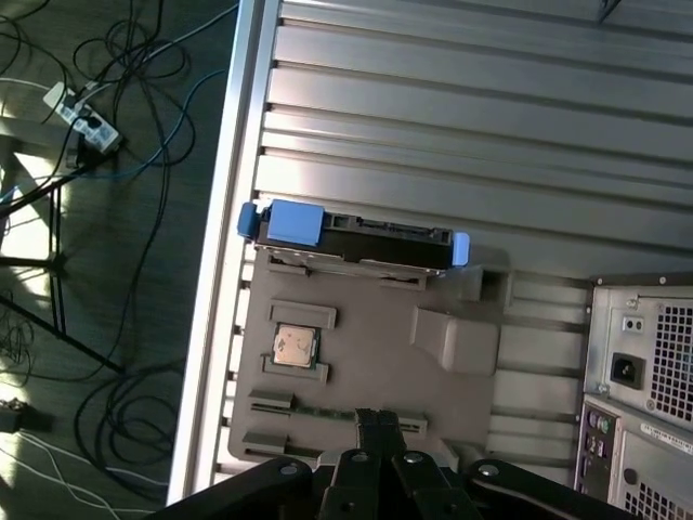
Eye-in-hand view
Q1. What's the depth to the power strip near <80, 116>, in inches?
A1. The power strip near <80, 116> sits about 46.1 in away.

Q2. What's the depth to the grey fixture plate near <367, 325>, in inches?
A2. Approximately 14.4 in.

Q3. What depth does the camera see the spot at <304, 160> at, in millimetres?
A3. That's 381 mm.

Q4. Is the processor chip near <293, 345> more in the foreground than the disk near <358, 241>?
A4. No.

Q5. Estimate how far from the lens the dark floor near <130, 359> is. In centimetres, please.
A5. I'd say 119.2 cm.

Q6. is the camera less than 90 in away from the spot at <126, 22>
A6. Yes.

